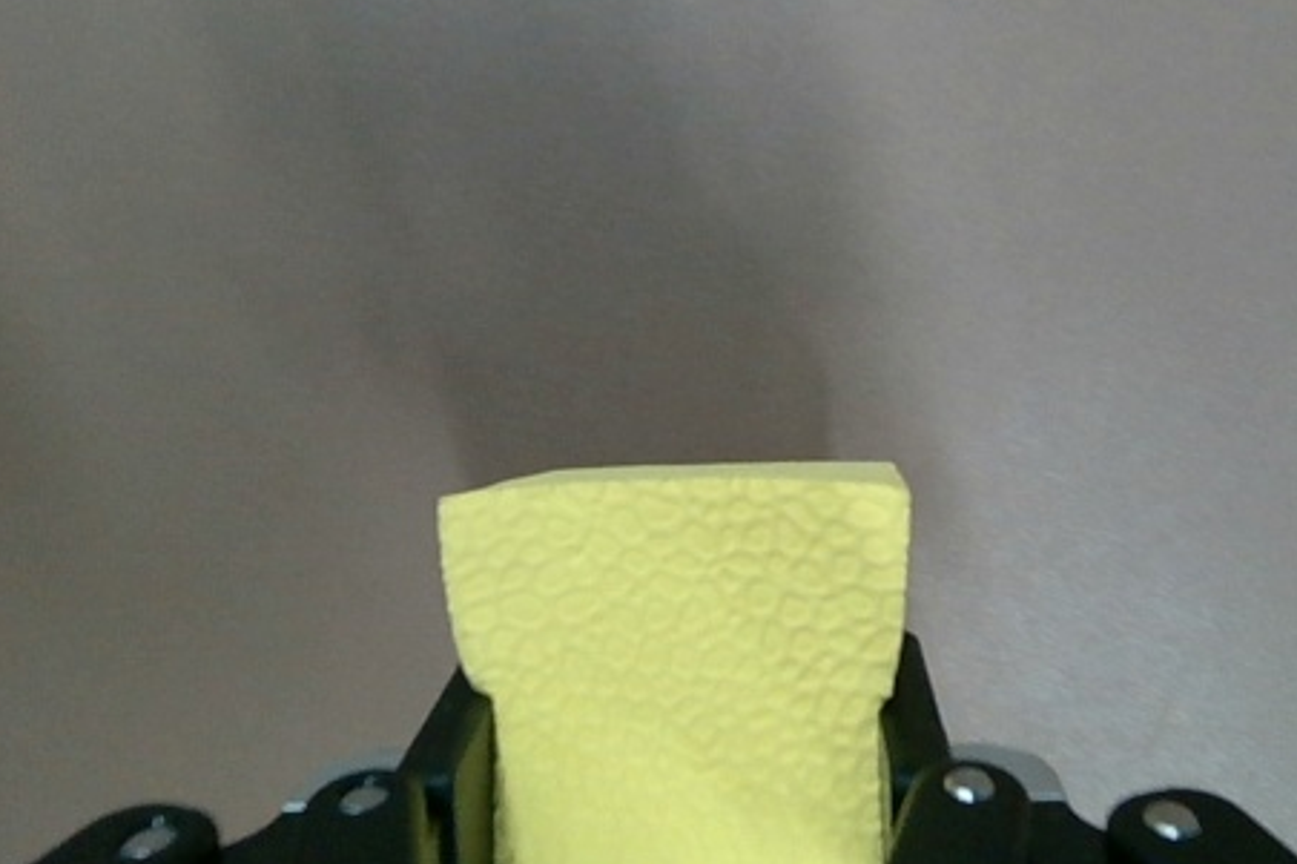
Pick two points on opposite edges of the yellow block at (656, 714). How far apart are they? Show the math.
Physical span ≈ 4.7 cm
Edge pixels: (497, 714), (876, 714)
Span in pixels = 876 − 497 = 379 px
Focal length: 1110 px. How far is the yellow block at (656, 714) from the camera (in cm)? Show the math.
Distance = focal length × physical span ÷ span in pixels = 1110 × 4.7 ÷ 379 = 13.8 cm
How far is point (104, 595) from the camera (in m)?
0.23
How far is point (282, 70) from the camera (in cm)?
23.7
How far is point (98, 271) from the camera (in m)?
0.24
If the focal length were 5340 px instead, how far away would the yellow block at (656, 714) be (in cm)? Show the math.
Distance = focal length × physical span ÷ span in pixels = 5340 × 4.7 ÷ 379 = 66.2 cm
